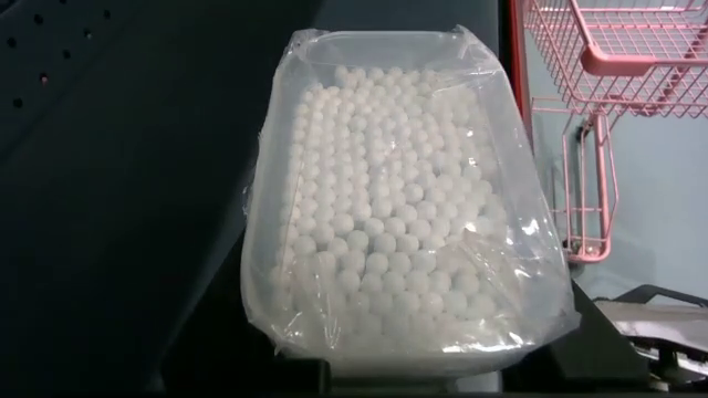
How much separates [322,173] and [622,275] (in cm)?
119.4

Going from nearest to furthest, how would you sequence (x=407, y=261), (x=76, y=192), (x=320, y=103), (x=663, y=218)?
(x=407, y=261)
(x=320, y=103)
(x=76, y=192)
(x=663, y=218)

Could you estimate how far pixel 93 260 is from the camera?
0.615 ft

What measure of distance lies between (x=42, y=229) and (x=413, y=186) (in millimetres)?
216

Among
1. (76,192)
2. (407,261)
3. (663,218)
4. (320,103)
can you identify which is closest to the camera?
(407,261)

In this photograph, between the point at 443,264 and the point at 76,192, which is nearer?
the point at 443,264

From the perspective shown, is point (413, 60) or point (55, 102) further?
point (55, 102)

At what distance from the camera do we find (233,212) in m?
0.191

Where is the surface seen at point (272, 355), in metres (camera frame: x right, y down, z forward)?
(-0.016, 0.031, 0.074)

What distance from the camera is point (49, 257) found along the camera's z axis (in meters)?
0.191

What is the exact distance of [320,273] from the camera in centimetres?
8.2

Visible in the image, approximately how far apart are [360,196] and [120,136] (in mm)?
216

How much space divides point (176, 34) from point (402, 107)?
267 millimetres

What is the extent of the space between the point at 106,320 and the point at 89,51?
0.211 m

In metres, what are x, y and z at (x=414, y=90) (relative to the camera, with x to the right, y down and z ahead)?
(0.019, -0.035, 0.113)

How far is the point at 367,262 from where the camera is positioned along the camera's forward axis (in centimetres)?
8.3

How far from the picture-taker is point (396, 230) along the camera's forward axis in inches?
3.44

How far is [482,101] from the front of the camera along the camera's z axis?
0.365 ft

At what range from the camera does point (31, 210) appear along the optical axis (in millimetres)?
209

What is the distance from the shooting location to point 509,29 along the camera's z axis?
268 mm

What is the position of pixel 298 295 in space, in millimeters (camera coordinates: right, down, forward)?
(-12, 20, 80)

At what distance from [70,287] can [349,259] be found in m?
0.172
